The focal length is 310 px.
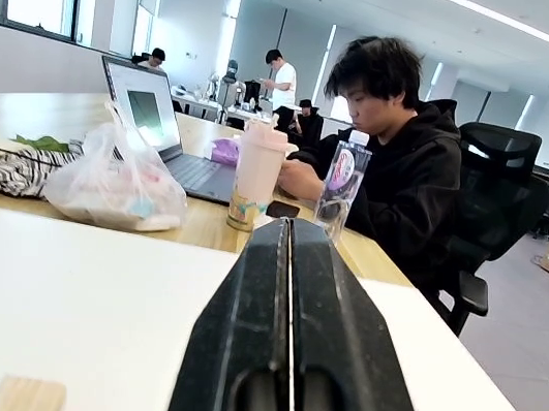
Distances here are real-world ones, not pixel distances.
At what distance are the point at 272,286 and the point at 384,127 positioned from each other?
900mm

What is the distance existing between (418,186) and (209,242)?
545 millimetres

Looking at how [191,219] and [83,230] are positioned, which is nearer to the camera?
[83,230]

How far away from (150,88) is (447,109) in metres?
0.789

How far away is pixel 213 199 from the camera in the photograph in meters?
0.623

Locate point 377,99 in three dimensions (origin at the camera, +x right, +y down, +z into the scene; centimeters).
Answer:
(27.4, -28.0, 83.8)

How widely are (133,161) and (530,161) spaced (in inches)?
43.41

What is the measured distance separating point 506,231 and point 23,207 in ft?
3.895

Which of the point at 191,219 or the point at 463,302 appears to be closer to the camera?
the point at 191,219

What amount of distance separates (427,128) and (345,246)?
45.3cm

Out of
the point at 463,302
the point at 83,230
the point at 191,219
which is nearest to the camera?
the point at 83,230

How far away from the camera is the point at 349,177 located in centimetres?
51.0

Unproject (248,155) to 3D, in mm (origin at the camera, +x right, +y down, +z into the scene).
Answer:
(-41, -81, 511)

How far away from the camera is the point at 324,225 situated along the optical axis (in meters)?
0.545

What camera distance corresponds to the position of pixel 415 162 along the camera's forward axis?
31.48 inches

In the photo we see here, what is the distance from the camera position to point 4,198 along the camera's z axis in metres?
0.428

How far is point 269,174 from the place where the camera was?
0.532 meters

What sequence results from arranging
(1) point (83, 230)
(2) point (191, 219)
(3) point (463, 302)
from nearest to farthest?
(1) point (83, 230), (2) point (191, 219), (3) point (463, 302)

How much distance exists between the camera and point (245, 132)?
51.4cm

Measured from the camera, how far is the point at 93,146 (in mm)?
442

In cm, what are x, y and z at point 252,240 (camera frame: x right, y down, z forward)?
(-0.5, 0.9, 7.8)

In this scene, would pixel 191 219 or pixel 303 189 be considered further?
pixel 303 189

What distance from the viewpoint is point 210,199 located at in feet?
2.043
